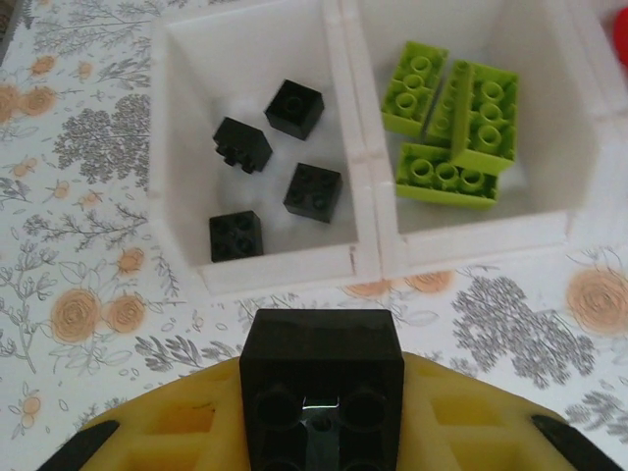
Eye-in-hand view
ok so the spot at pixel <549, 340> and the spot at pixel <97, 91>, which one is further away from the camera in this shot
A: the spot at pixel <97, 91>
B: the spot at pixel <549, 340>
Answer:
A
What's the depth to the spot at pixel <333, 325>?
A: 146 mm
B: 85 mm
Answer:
B
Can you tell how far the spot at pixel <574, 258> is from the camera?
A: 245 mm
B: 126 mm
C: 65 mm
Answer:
A
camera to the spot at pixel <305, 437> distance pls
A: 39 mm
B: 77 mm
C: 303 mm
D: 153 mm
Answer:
B
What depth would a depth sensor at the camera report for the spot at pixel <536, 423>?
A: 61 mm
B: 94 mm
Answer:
A
